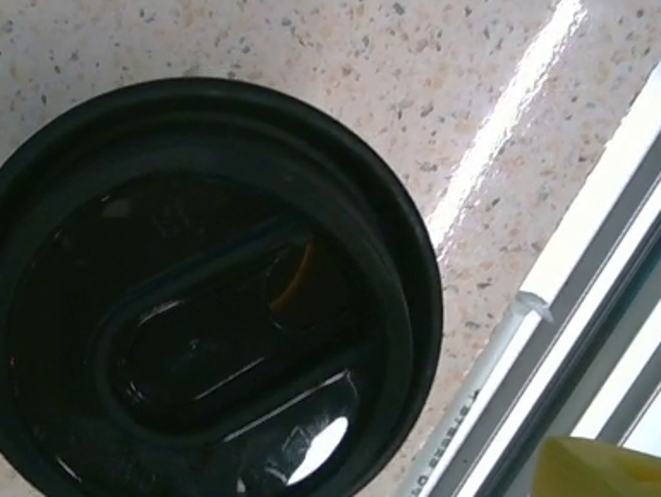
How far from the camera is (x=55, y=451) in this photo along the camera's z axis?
107mm

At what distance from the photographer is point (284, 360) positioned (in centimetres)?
11.1

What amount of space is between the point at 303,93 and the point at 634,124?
109mm

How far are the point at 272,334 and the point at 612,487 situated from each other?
52 mm

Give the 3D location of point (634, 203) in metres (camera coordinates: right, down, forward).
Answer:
(0.101, -0.015, 0.237)

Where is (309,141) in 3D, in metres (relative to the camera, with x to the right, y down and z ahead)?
(-0.004, -0.018, 0.112)

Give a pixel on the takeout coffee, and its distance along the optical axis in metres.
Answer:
[196,310], 0.106 metres

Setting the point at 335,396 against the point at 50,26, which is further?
the point at 50,26

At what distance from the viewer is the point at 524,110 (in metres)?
0.213

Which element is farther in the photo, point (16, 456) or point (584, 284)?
point (584, 284)

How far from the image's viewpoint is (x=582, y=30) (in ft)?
0.689

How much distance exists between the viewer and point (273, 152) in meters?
0.101

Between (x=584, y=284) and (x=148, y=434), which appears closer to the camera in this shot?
(x=148, y=434)

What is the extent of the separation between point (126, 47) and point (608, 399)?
19.6cm

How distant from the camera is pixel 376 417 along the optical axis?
4.46 inches

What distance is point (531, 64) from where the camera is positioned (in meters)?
0.210

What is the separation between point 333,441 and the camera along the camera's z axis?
113mm

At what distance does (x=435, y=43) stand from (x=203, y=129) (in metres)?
0.122
